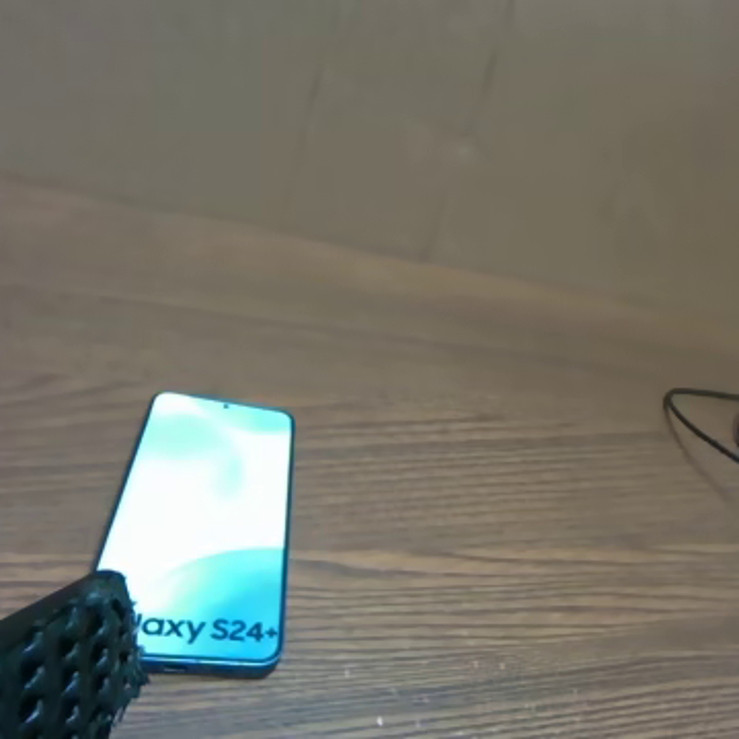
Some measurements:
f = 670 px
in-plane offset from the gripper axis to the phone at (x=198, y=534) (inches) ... 4.4 to the left and 4.6 down
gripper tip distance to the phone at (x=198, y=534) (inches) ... 8.8
